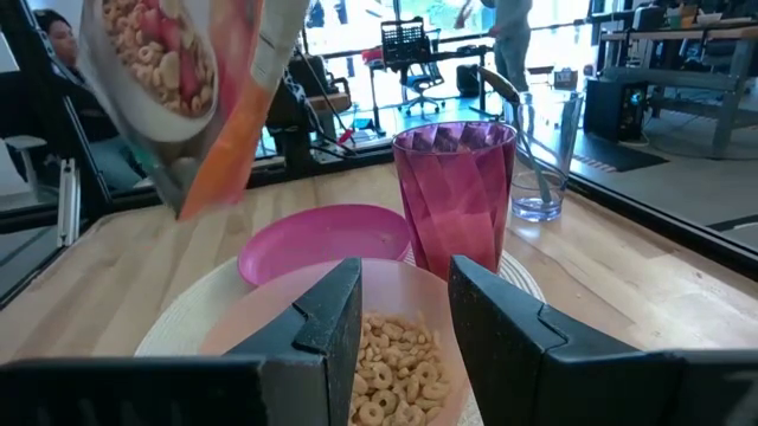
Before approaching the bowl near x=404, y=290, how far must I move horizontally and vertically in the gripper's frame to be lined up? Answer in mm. Move 9 mm to the right and 100 mm down.
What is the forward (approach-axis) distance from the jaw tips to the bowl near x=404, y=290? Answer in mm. 153 mm from the fingertips.
